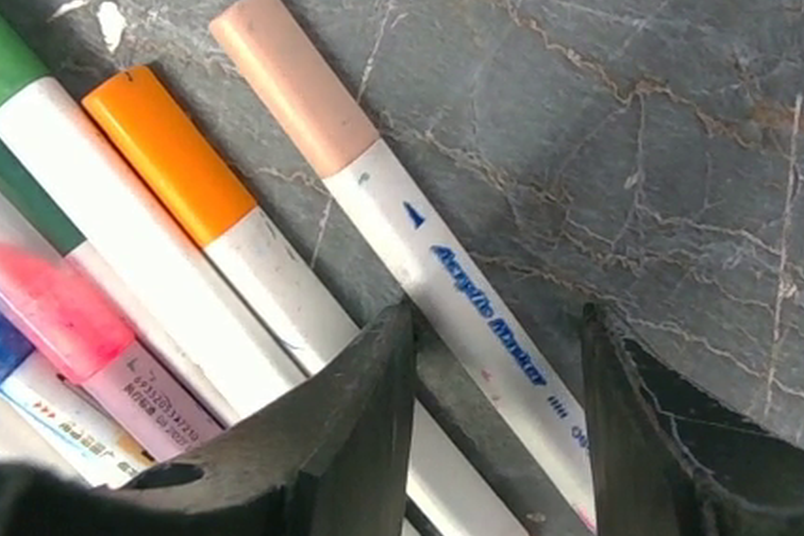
**Question:** Exceeds 29 mm in width: the tan cap at 259,34? (yes/no)
**Answer:** No.

**Question:** Measure the width of the orange cap at 142,119 from the image. Give it in millimetres. No need to be exact. Reply in plain English.
**Answer:** Probably around 11 mm.

**Question:** Before I go further, how long is the tan cap at 259,34 (millimetres)? No need to be exact. Reply in plain English.
**Answer:** 30 mm.

**Question:** Check the length of the orange cap at 142,119. Give it in millimetres. No need to be exact. Reply in plain English.
**Answer:** Best guess, 30 mm.

